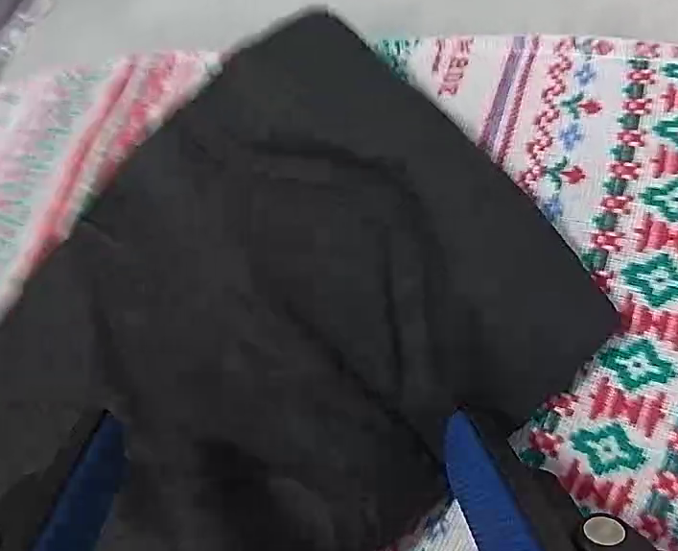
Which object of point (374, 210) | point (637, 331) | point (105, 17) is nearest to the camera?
point (637, 331)

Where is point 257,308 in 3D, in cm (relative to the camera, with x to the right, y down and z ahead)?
(-2.1, 0.8, 15.0)

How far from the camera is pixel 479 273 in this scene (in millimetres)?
128

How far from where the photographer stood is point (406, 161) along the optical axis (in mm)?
145

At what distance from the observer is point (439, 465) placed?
12.0cm

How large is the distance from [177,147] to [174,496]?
11.0cm

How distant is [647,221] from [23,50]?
44.0 cm

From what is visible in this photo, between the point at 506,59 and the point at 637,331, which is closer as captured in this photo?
the point at 637,331

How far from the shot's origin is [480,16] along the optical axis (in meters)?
0.16

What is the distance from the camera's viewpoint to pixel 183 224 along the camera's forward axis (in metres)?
0.17

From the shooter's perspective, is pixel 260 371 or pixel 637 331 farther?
pixel 260 371

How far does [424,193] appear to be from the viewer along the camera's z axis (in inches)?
5.50

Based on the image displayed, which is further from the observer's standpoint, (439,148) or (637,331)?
(439,148)

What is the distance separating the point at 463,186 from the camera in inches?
5.39

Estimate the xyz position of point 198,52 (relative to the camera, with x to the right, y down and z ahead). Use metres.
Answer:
(-0.058, -0.093, 0.230)

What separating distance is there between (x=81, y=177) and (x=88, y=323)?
9.1 centimetres

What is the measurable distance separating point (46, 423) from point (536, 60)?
186mm

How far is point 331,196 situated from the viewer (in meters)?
0.15

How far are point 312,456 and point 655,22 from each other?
141mm

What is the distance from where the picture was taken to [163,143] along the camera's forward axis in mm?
191

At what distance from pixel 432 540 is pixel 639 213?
0.275 ft

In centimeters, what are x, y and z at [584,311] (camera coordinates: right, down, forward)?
(5.1, 0.8, 11.6)

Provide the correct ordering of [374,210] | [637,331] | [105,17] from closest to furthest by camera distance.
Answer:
[637,331] → [374,210] → [105,17]
